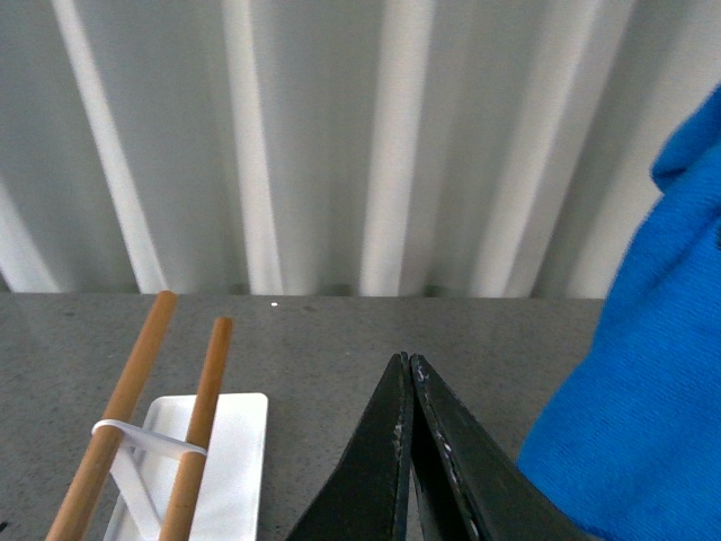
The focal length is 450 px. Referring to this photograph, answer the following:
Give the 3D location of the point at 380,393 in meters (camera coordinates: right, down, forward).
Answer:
(0.004, 0.021, 0.083)

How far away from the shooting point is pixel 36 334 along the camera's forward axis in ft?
1.650

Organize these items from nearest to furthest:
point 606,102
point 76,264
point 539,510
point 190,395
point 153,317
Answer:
1. point 539,510
2. point 153,317
3. point 190,395
4. point 606,102
5. point 76,264

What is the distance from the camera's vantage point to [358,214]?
0.547m

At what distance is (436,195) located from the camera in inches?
20.66

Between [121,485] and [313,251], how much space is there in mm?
345

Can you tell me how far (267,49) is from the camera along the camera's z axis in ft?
1.318

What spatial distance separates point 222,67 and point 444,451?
475 millimetres

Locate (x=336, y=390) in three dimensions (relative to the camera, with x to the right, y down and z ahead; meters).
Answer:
(-0.024, 0.115, 0.456)

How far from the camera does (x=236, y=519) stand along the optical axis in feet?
1.103

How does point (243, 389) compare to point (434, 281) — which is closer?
point (243, 389)

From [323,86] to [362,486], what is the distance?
452 millimetres

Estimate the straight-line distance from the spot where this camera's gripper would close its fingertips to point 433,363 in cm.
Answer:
40.6

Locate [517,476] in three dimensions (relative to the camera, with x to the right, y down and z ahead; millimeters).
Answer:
(23, 29, 66)

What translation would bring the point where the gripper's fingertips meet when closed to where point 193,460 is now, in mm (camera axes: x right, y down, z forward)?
(-103, 82, 150)

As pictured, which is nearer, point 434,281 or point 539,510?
point 539,510

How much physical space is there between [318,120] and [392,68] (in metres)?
0.093

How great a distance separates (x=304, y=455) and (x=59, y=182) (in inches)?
16.33

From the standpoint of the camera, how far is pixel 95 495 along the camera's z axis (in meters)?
0.212

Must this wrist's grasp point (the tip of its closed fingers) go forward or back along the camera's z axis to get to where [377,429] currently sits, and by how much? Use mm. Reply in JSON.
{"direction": "back", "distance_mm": 28}

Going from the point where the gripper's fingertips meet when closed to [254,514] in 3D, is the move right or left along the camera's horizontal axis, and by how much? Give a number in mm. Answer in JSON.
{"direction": "left", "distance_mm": 89}

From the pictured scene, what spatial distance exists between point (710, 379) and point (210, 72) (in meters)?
0.483

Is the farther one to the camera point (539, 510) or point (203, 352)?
point (203, 352)

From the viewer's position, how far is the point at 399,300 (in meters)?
0.591

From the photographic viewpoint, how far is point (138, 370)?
0.885 ft

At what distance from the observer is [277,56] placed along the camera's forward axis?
411mm

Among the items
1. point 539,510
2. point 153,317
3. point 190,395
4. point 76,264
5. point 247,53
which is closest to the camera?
point 539,510
